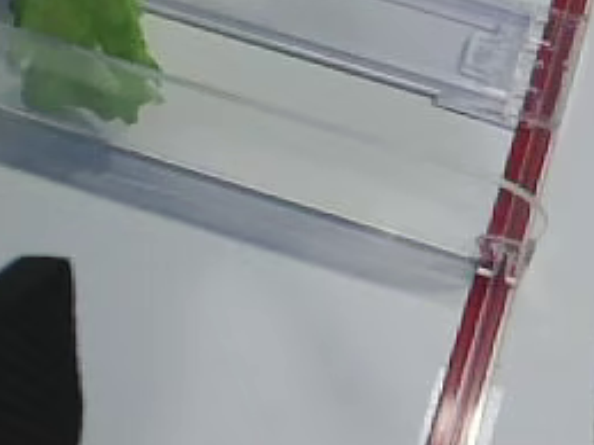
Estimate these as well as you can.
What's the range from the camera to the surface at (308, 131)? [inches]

That's 12.6 inches.

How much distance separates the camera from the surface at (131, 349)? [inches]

Maybe 11.7 inches.

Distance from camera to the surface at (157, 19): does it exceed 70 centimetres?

no

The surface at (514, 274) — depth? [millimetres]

Maybe 302 millimetres.

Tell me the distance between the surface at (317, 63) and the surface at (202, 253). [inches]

2.6 inches or so.

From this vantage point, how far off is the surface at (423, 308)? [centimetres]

Roughly 30.0 centimetres from the viewpoint.

